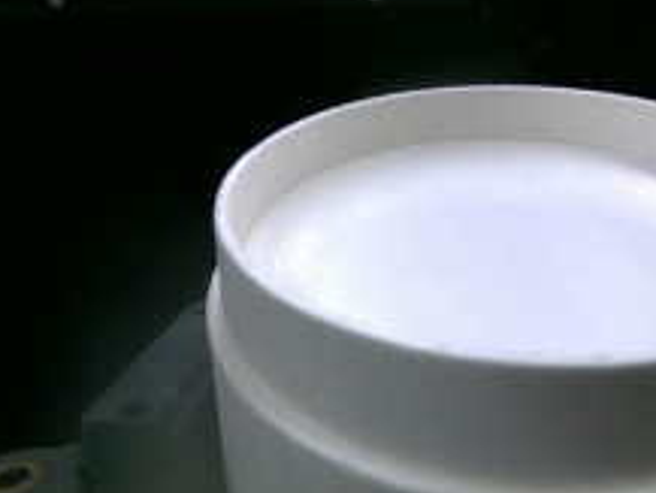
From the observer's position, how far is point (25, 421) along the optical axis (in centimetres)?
128.8

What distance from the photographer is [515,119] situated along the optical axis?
0.111m

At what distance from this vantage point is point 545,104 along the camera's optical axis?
0.358 ft

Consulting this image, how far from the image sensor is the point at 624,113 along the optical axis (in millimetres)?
99

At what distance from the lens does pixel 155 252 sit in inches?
49.66

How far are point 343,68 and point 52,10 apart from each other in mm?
474

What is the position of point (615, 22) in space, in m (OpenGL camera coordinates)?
(0.537, 0.421, -1.189)

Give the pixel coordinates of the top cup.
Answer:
[530,367]

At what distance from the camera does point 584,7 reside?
122.0 cm

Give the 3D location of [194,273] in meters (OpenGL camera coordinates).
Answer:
(-0.246, -0.054, -1.303)

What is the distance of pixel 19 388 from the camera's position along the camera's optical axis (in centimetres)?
126.2

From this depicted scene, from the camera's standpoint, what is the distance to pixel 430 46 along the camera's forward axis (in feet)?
4.292
